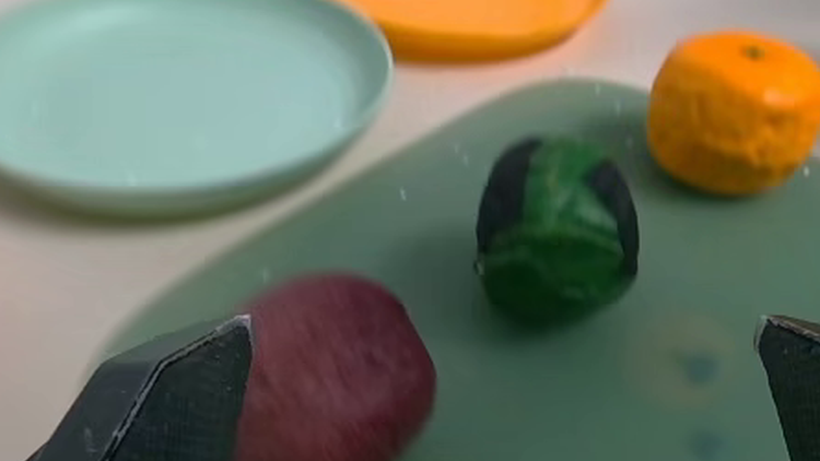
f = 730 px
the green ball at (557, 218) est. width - 1.9 inches
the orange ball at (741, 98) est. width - 2.6 inches
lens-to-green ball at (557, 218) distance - 8.3 inches
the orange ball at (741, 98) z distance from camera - 10.7 inches
